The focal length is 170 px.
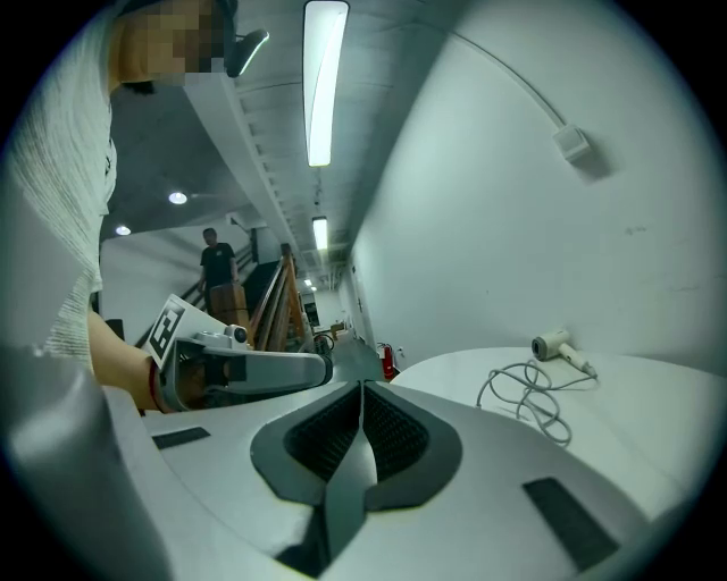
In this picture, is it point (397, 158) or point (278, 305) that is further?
point (278, 305)

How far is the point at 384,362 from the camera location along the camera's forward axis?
6.728 feet

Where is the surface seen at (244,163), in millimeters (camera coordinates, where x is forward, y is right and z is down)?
(1073, -1002, -1110)

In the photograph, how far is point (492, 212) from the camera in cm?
55.1

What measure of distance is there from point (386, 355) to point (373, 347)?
117.8cm

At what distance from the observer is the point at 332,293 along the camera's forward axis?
446.3 centimetres

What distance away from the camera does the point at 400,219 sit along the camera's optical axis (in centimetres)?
132.7

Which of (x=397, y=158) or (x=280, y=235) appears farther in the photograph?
(x=280, y=235)

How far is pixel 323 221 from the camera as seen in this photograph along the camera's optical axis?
2.290 m

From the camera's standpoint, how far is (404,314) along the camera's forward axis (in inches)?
63.44

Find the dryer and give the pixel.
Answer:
[553,347]

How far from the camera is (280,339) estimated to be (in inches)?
70.94

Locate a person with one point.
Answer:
(216, 267)

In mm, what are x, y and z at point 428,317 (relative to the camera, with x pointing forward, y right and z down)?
(1199, 487, 171)

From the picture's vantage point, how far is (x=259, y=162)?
1245 millimetres

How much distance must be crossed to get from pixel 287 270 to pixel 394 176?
218.4cm

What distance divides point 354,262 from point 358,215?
1099 mm

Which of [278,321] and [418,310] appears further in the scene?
[278,321]

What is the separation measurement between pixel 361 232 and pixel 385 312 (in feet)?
4.189
